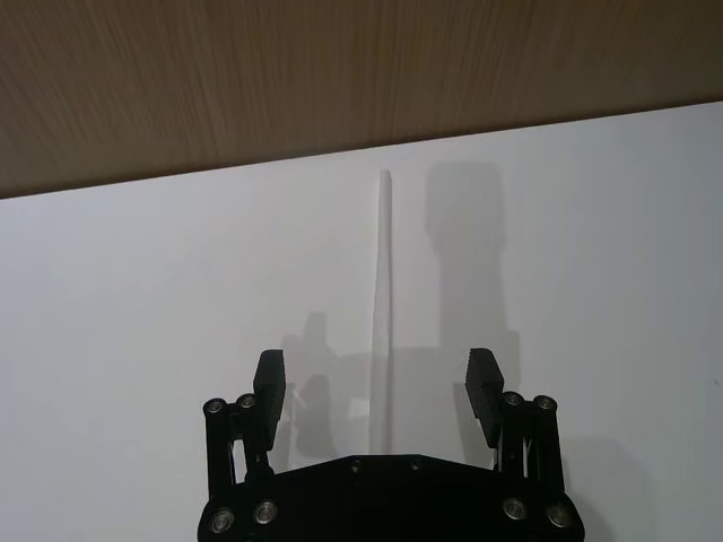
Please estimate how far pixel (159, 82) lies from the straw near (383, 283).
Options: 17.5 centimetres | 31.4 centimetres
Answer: 17.5 centimetres
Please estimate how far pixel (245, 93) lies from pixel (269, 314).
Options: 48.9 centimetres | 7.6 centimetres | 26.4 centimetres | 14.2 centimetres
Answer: 14.2 centimetres
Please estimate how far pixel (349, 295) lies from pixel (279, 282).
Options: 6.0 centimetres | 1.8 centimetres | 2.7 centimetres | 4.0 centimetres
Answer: 4.0 centimetres
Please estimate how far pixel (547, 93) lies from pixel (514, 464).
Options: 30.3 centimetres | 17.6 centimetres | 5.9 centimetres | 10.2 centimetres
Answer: 30.3 centimetres
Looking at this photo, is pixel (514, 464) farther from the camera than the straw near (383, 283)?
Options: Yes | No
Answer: No
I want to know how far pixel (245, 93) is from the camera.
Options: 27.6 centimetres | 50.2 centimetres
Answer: 27.6 centimetres
